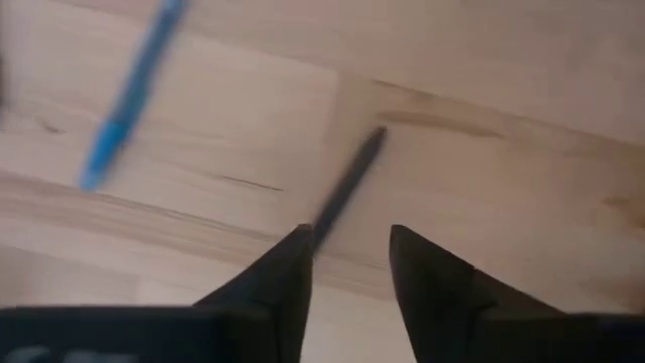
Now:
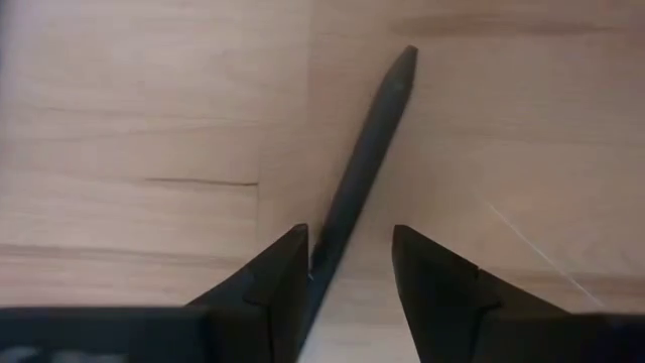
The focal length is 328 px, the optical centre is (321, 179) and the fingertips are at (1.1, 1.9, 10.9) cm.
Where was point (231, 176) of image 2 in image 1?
[268, 183]
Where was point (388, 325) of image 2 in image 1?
[367, 296]
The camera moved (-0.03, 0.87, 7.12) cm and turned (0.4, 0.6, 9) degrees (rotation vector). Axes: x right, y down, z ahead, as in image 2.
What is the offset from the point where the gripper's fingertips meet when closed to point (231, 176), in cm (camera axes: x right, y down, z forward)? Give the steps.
In image 1: (268, 183)
Lens distortion: small
With the camera's turn undone = (268, 183) rotated by (-0.4, -0.6, -9) degrees = (266, 194)
Shift in x = 266 − 231 = 35 px
Pixels from centre = 266 − 321 = -55 px
Depth = (focal length × move right − pixels from centre × move ahead) ÷ shift = (328 × (-0.03) − (-55) × 7.12) ÷ 35 = (-9.84 − (-391.6)) ÷ 35 = 381.76 ÷ 35 = 10.9 cm
Right of the camera = (x − centre x) × depth ÷ focal length = (231 − 321) × 10.9 ÷ 328 = -3.0 cm
Down from the camera = (y − centre y) × depth ÷ focal length = (176 − 179) × 10.9 ÷ 328 = -0.1 cm
From the fingertips = (right, down, depth) − fingertips = (-3.0, -0.1, 10.9) − (1.1, 1.9, 10.9) = (-4.1, -2.0, 0.0) cm
Would closing now pinch that exact spot? no
